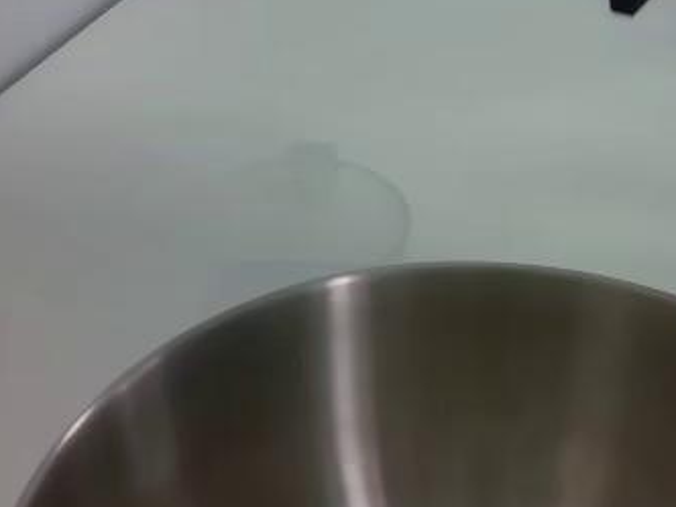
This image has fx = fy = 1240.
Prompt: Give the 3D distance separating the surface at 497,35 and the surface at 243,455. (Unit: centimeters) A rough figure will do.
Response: 40 cm

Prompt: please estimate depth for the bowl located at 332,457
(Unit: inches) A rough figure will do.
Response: 14 in

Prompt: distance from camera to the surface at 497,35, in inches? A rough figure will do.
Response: 27 in

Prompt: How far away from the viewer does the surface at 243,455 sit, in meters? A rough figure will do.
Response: 0.33 m

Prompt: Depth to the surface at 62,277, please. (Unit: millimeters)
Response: 494 mm

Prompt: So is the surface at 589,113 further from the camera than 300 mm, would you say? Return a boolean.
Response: true

